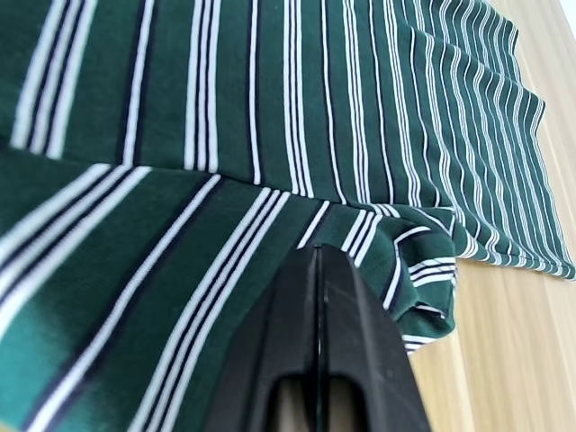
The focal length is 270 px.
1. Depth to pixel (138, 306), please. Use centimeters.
Roughly 7.4cm
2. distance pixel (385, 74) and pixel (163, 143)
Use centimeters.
Roughly 17.0cm
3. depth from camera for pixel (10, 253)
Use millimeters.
Roughly 62mm
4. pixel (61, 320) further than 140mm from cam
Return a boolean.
False
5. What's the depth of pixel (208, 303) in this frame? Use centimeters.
Roughly 8.4cm
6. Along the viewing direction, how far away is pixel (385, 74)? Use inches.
Roughly 7.7in
